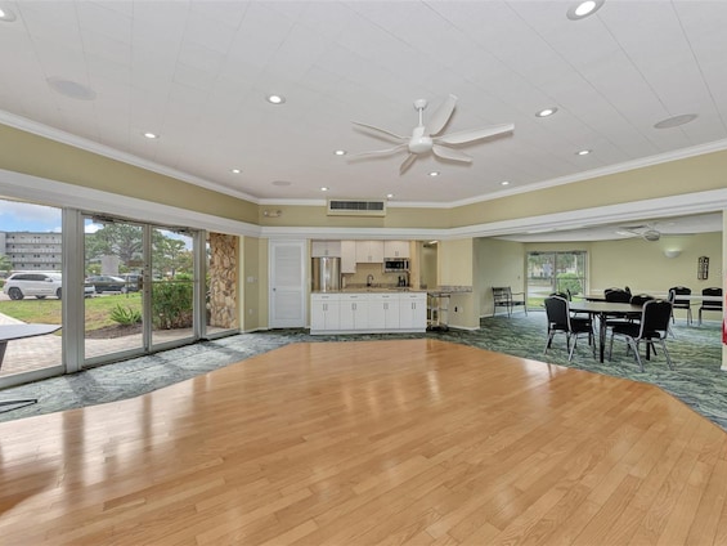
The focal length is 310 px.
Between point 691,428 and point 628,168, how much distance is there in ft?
13.8

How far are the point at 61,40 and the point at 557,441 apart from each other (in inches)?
193

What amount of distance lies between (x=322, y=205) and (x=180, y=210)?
120 inches

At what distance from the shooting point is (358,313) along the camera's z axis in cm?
709

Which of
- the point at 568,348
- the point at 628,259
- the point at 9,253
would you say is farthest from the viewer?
the point at 628,259

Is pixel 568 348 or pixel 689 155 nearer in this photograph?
pixel 689 155

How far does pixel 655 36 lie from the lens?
8.20 feet

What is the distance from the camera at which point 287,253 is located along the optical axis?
7.40 metres

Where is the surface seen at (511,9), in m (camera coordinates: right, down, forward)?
(1.00, -1.79, 2.18)

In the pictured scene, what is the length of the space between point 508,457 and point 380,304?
504cm

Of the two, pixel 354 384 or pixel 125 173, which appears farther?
pixel 125 173

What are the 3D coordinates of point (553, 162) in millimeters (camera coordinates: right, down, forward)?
(3061, -1781, 5219)

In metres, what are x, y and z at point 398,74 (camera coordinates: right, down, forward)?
(0.30, -1.79, 2.84)

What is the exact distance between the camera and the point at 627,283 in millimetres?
10866

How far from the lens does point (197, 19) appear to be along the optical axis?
85.9 inches

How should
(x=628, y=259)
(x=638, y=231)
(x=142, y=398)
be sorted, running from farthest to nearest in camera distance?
(x=628, y=259), (x=638, y=231), (x=142, y=398)

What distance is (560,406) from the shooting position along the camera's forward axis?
3057 millimetres

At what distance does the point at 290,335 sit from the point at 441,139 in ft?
16.5

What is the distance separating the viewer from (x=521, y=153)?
15.8 feet

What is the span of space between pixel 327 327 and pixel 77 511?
18.0 ft

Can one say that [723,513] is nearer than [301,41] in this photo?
Yes

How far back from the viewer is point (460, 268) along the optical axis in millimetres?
7956

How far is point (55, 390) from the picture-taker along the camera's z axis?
11.1 feet
